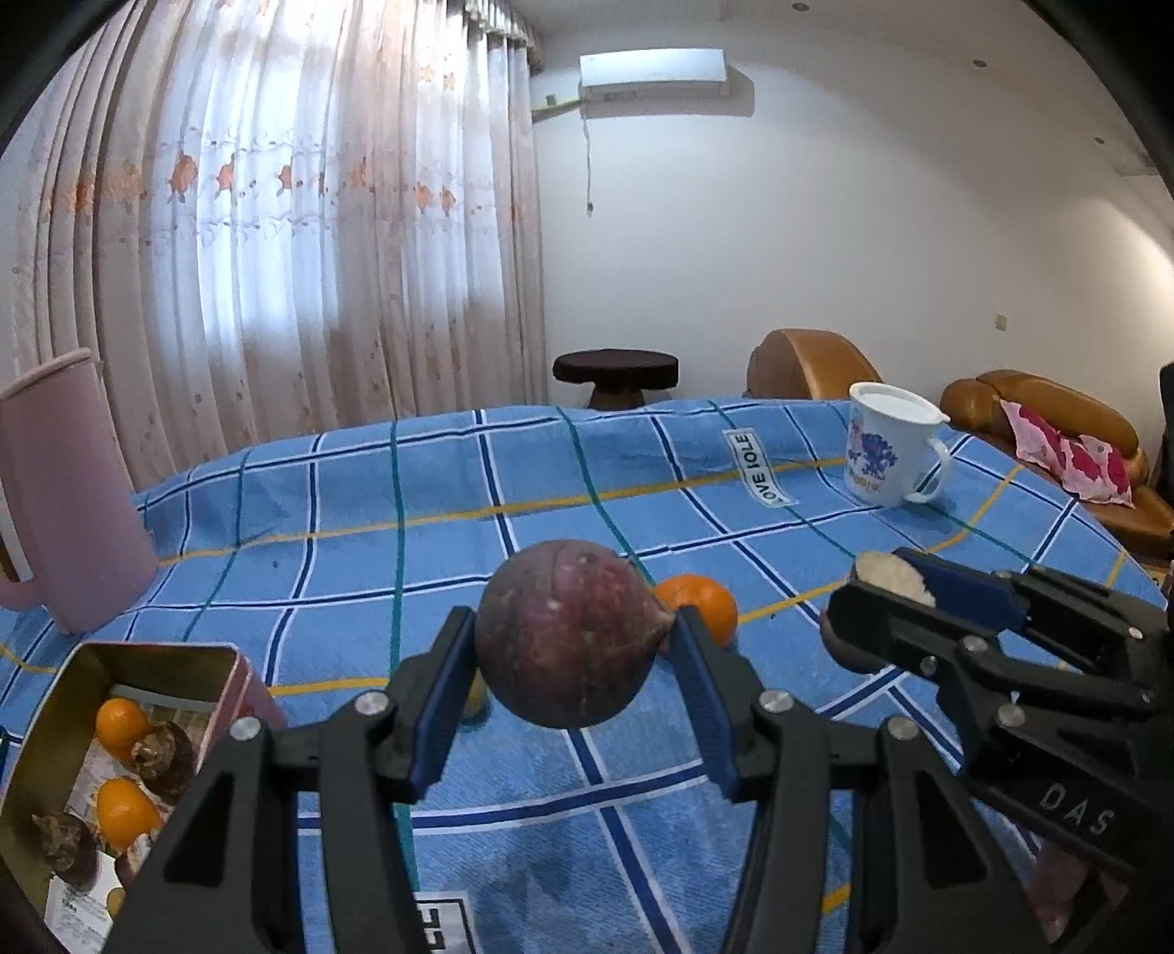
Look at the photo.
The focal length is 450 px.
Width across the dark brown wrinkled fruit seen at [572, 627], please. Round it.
Close to 4 centimeters.
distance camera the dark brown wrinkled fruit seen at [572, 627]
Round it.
That's 10 centimeters.
